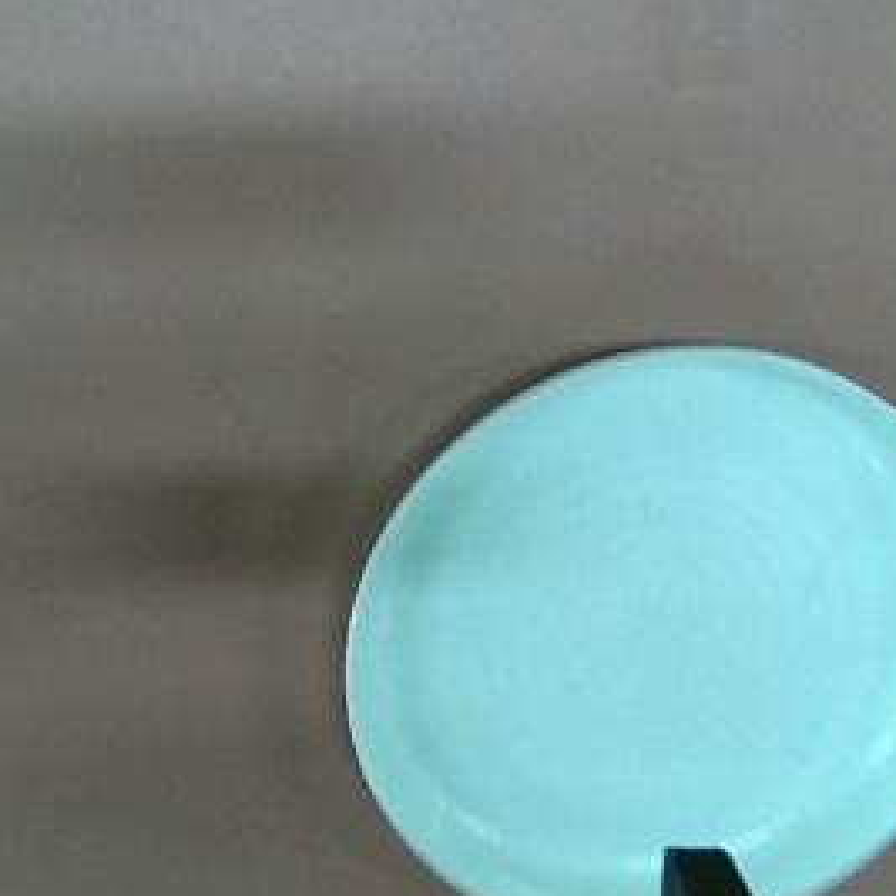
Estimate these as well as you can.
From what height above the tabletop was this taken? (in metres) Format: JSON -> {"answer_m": 0.332}
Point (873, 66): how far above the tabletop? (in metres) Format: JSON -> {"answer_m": 0.000}
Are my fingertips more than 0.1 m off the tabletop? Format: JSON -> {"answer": true}
